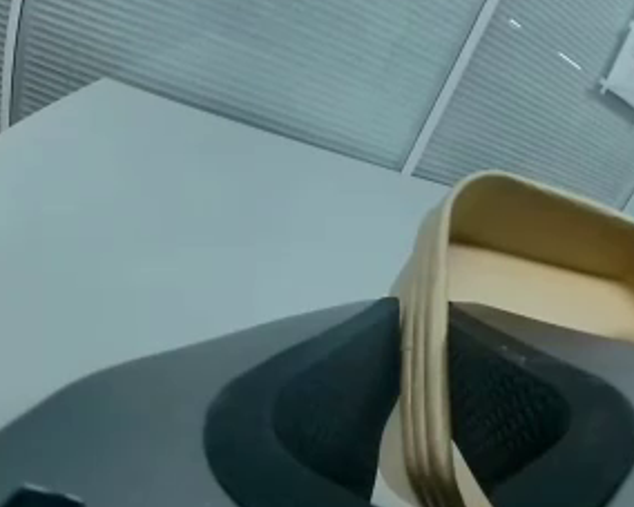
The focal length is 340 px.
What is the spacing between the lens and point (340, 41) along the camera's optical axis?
66.9 centimetres

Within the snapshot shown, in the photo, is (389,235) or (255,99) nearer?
(389,235)

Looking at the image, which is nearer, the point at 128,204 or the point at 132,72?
the point at 128,204

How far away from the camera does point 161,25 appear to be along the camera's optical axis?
63.1cm

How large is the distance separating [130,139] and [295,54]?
15.67 inches

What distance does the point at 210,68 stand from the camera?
2.304ft

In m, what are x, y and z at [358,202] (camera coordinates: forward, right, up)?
(0.688, 0.082, 0.103)

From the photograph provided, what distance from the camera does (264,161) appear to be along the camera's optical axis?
2.241 feet

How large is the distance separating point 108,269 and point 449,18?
0.830 metres

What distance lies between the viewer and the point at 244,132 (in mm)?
747

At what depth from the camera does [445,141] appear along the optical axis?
0.855 m

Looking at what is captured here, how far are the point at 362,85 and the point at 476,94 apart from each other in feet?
1.068

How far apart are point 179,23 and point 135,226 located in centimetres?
49.8

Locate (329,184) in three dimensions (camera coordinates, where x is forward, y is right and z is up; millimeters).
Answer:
(704, 23, 143)

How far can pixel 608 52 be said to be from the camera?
2.174 feet

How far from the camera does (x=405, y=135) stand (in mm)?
836

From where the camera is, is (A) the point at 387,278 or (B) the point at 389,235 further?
(B) the point at 389,235
